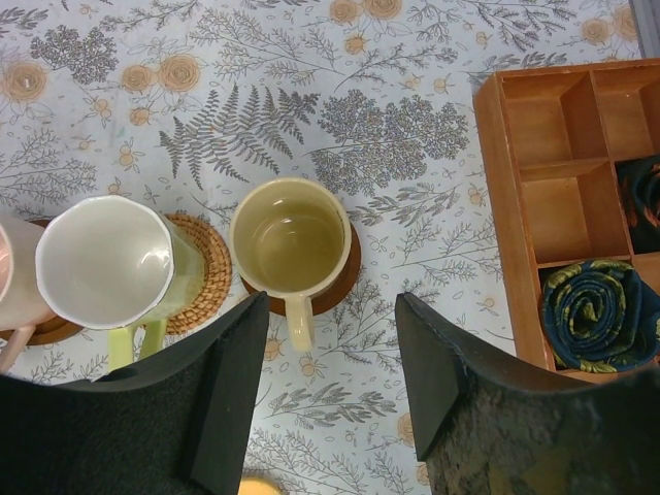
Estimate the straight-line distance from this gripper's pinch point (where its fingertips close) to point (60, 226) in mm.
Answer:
196

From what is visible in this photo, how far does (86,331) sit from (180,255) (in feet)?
0.541

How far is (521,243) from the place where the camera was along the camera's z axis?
0.334 m

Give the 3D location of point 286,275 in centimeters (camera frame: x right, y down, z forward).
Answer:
(-4.2, 2.1, 35.6)

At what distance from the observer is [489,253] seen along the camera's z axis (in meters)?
0.374

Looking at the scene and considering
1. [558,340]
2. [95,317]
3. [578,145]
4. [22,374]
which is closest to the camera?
[95,317]

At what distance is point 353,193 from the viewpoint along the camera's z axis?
0.378m

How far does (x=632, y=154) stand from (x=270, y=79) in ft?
1.181

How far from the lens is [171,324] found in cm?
35.0

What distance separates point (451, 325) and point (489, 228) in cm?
29.3

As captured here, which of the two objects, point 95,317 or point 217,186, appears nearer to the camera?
point 95,317

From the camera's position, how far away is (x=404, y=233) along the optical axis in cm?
37.4

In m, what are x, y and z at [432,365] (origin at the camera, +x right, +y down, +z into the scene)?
(0.024, 0.027, 0.097)

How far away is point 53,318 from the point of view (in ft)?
1.117

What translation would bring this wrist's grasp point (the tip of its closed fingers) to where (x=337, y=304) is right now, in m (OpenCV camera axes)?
(0.004, 0.028, 0.213)

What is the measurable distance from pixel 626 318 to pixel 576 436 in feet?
1.141

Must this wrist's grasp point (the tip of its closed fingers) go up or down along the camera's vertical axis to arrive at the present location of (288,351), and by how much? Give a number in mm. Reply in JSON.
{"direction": "down", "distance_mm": 69}

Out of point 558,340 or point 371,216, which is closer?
point 558,340

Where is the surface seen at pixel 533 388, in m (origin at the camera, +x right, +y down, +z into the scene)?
(0.032, 0.022, 0.064)

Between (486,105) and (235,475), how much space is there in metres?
0.368

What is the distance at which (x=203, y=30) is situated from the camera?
396 mm

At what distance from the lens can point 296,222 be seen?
0.359 meters

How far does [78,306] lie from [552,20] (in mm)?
499

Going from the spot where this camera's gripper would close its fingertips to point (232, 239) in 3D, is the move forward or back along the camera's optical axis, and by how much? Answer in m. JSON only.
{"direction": "forward", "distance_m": 0.114}

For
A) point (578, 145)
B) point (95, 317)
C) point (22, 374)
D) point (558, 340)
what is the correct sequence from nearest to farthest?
point (95, 317) < point (558, 340) < point (22, 374) < point (578, 145)

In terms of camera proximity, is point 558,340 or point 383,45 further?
point 383,45

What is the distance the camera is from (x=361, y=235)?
0.373 metres
